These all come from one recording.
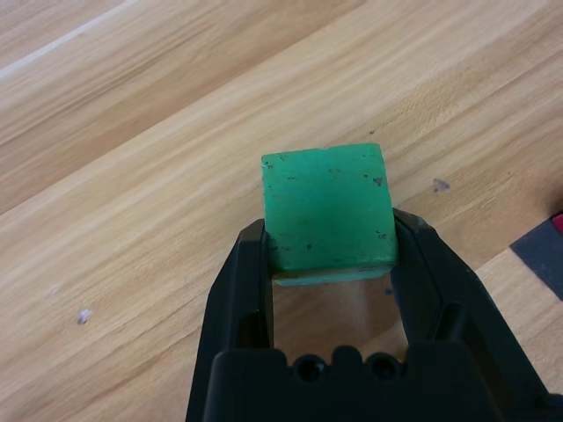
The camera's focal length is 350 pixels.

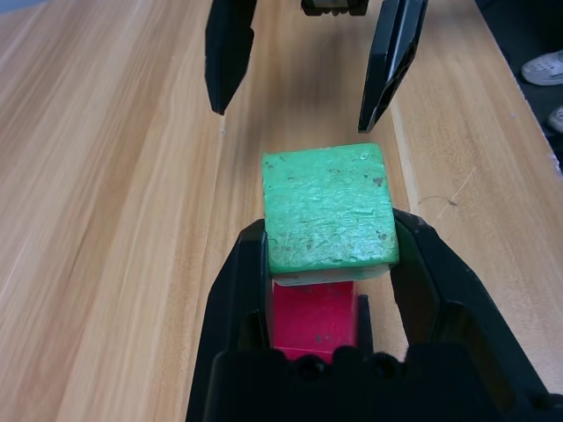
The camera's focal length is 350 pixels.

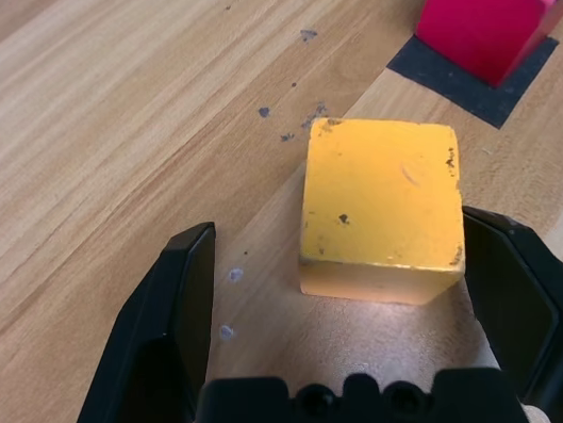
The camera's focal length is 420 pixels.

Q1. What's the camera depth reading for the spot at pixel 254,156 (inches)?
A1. 5.9 in

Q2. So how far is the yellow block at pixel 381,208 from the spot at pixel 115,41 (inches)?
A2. 5.4 in

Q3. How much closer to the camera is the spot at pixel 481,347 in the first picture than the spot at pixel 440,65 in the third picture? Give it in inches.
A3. 3.6 in

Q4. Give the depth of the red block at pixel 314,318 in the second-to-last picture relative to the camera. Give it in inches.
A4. 6.2 in

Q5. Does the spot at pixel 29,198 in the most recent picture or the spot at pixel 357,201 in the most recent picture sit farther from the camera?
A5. the spot at pixel 29,198 in the most recent picture

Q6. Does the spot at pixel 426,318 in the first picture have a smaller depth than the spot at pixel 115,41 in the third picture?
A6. yes

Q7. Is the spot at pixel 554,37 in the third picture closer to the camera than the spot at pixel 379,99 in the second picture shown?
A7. no

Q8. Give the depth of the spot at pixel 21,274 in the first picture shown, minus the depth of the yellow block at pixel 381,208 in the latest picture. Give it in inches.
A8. 2.2 in

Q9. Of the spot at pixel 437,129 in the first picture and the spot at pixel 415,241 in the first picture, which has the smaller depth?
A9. the spot at pixel 415,241 in the first picture

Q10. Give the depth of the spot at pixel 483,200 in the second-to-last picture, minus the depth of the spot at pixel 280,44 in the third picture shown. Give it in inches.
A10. 1.5 in

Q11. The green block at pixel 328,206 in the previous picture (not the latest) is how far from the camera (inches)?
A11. 4.2 in

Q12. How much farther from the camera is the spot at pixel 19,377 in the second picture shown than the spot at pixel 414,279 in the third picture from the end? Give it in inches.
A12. 4.9 in

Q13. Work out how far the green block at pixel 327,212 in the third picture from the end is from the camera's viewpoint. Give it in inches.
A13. 4.2 in

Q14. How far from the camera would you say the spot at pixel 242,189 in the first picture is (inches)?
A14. 6.1 in

